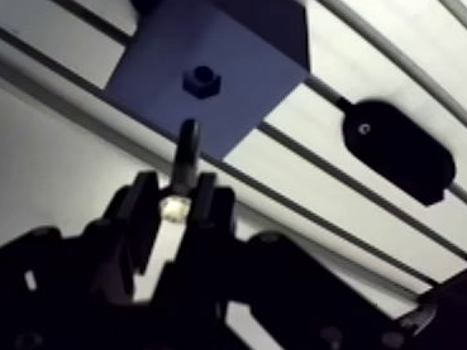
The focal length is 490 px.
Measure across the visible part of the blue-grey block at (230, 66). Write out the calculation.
Actual size ≈ 7.5 cm
Endpoints: (149, 14), (282, 99)
Size in pixels = √((282 - 149)² + (99 - 14)²) = 158 px
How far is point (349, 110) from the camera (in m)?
0.325
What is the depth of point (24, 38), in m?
0.294
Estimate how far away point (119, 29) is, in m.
0.297
